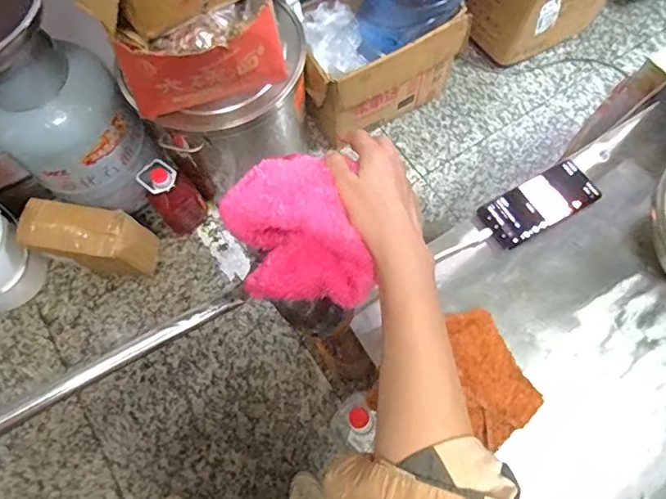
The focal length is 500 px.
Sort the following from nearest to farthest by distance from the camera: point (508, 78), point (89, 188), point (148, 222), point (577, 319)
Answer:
point (577, 319) → point (89, 188) → point (148, 222) → point (508, 78)

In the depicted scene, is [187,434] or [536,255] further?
[187,434]

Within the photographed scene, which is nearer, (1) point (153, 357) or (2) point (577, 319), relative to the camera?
(2) point (577, 319)

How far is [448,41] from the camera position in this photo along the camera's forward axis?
1436 mm

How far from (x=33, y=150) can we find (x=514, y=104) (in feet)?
4.732

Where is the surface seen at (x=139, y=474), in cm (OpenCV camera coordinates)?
(-50.1, 58.4, 130.6)

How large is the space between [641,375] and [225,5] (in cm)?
98.3

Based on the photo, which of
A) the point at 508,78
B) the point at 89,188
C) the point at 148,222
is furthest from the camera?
the point at 508,78

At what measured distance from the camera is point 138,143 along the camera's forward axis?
4.215 feet

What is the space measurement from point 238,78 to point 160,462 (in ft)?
3.226

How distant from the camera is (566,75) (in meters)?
1.744

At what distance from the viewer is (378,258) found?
403 millimetres

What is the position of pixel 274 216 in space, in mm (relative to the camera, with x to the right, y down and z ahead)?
(-44, -25, 385)

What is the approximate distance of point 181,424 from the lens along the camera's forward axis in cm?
134.6

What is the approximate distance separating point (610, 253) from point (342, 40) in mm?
990

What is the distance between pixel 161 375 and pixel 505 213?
1.072 m

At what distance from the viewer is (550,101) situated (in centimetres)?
170.2

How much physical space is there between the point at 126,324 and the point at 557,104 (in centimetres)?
153.9

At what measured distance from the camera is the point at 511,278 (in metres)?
0.670

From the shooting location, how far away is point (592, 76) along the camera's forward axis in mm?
1751

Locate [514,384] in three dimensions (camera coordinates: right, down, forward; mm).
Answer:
(213, 159, 593)

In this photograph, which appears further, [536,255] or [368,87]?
[368,87]

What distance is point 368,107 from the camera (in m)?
1.497
